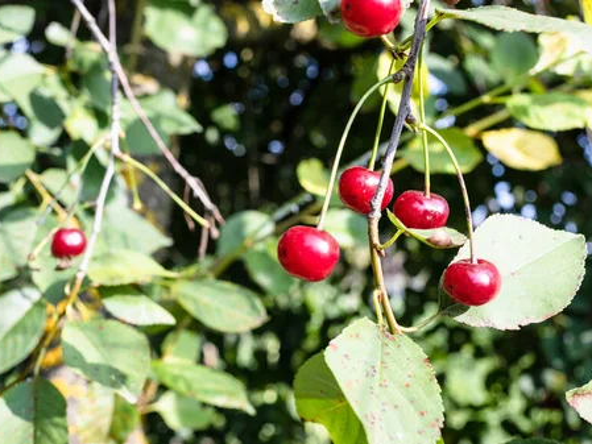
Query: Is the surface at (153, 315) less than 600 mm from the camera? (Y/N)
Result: Y
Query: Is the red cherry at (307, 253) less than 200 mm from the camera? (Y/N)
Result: N
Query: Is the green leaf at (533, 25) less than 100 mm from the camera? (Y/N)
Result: N
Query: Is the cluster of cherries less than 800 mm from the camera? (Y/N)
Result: Y
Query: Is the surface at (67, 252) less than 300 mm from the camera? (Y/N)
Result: N
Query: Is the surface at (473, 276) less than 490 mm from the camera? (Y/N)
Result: Y
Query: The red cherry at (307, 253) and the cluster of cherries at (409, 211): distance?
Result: Around 36 mm
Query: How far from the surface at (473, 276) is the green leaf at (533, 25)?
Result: Around 72 mm
